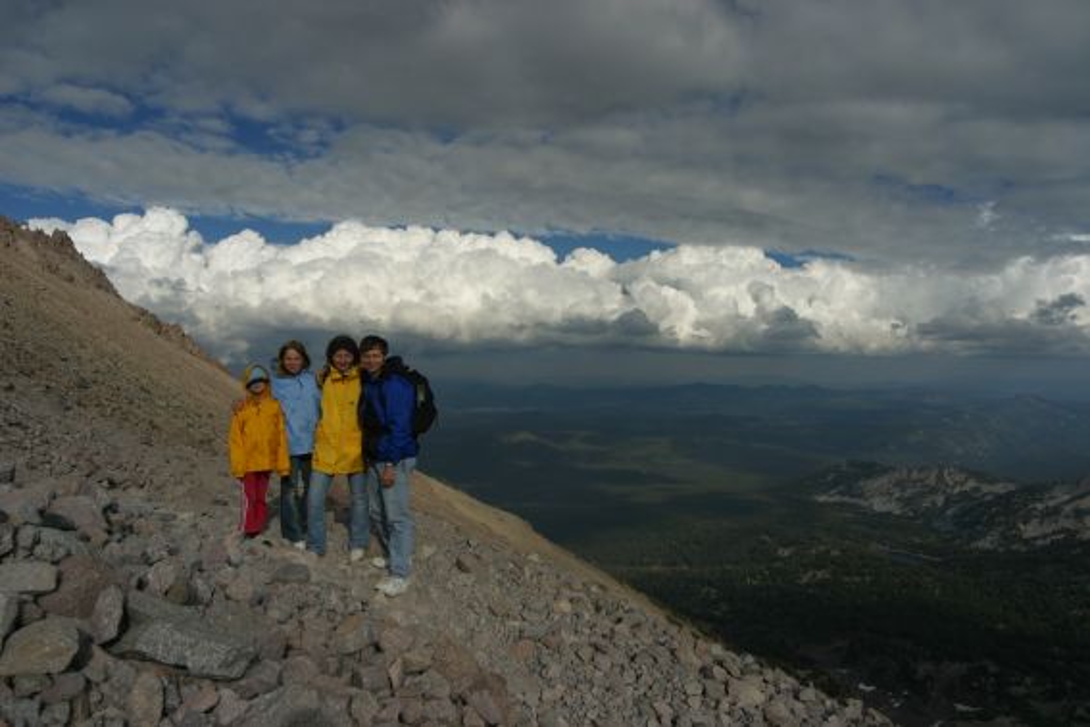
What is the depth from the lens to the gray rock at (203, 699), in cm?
756.4
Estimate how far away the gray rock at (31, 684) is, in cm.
681.2
